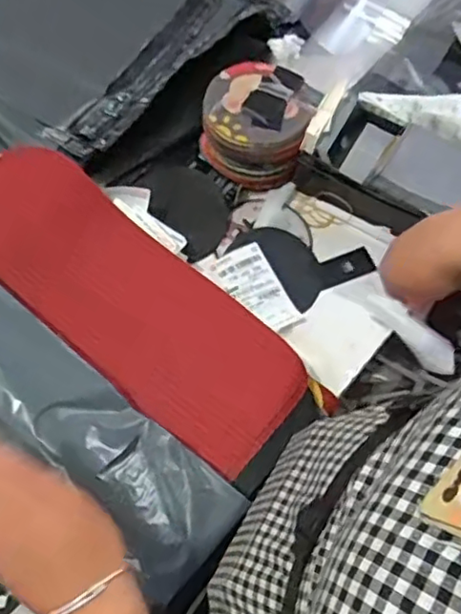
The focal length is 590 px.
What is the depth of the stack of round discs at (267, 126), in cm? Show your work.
Edge pixels: (280, 66), (235, 184)
Real size ~ 17.4 cm
Size in the image = sqrt((280 - 235)**2 + (184 - 66)**2) = 126 px
Distance = focal length * real size / size in the image = 590 * 17.4 / 126 = 81.5 cm
